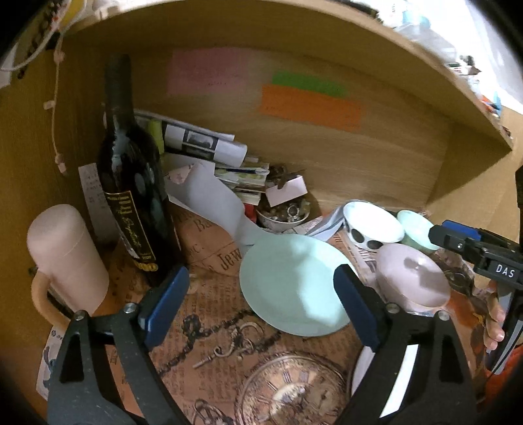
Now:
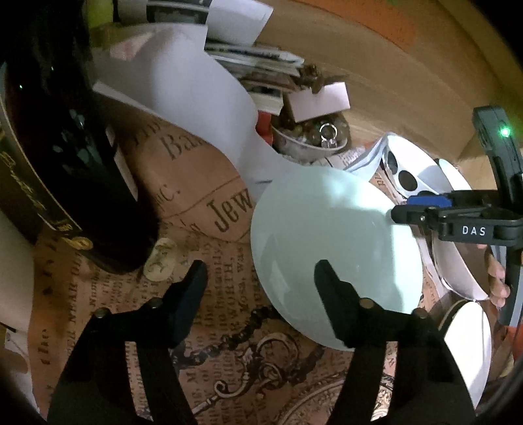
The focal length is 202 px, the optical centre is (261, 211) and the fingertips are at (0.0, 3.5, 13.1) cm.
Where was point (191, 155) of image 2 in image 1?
[209, 229]
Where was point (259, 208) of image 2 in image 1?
[245, 259]
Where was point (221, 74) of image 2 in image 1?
[222, 188]
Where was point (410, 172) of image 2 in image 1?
[357, 230]
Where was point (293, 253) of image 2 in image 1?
[264, 284]
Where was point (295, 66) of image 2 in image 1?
[266, 174]
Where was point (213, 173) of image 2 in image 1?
[220, 239]
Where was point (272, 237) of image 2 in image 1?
[252, 274]
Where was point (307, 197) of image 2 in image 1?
[277, 253]
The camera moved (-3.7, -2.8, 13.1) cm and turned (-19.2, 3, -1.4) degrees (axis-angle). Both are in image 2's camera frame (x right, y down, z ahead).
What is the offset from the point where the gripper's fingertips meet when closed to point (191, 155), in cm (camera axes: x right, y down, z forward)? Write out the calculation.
In image 1: (209, 229)
Lens distortion: small
Corrected for the turn = (209, 229) rotated by (19.2, -3, 1.4) degrees = (196, 158)
Parallax in x = 196 - 191 = 5 px, too small to triangulate
Depth by eye ≈ 12.6 cm
Right of the camera ≈ -4.7 cm
Down from the camera ≈ -3.8 cm
From the fingertips = (right, down, depth) - fingertips = (-4.7, -3.8, 12.6) - (0.0, 3.5, 13.1) = (-4.7, -7.3, -0.5) cm
Between the fingers? no
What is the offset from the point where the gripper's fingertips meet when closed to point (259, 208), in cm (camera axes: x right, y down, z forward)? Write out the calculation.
In image 1: (245, 259)
Lens distortion: small
Corrected for the turn = (245, 259) rotated by (19.2, -3, 1.4) degrees = (234, 190)
Parallax in x = 234 - 259 = -25 px
Pixels from centre = 234 - 261 = -27 px
Depth = (focal length · move right - pixels from centre · move ahead) / parallax = (202 · (-3.7) - (-27) · 13.1) / (-25) = (-747.4 - (-353.7)) / (-25) = -393.7 / (-25) = 15.7 cm
Right of the camera = (x - centre x) · depth / focal length = (259 - 261) · 15.7 / 202 = -0.2 cm
Down from the camera = (y - centre y) · depth / focal length = (208 - 211) · 15.7 / 202 = -0.2 cm
From the fingertips = (right, down, depth) - fingertips = (-0.2, -0.2, 15.7) - (0.0, 3.5, 13.1) = (-0.2, -3.7, 2.6) cm
Between the fingers? no
